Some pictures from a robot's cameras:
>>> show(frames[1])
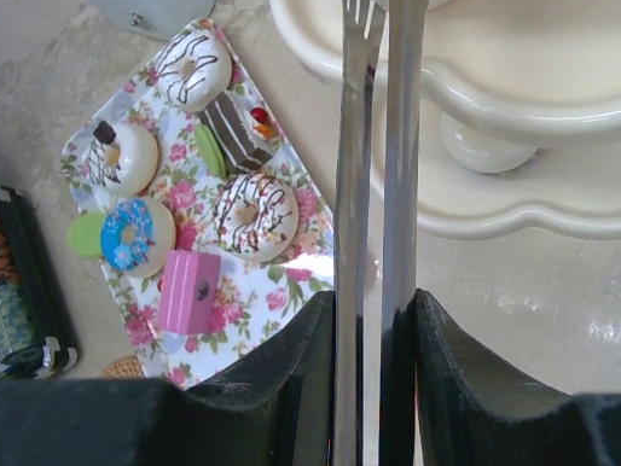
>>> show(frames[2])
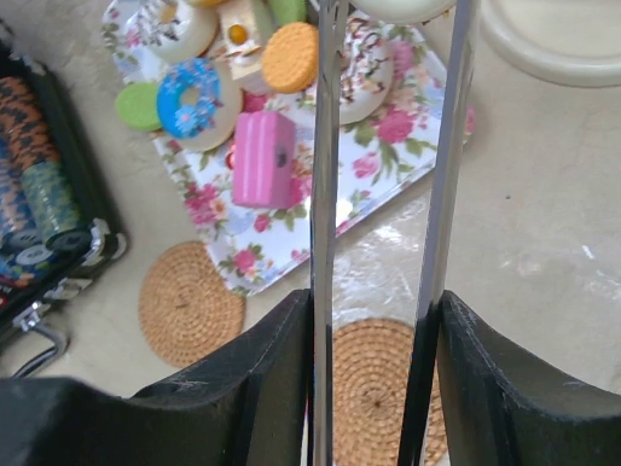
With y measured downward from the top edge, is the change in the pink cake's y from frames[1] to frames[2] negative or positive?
negative
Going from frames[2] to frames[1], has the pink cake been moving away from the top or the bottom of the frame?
the top
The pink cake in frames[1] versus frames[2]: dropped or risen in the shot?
dropped
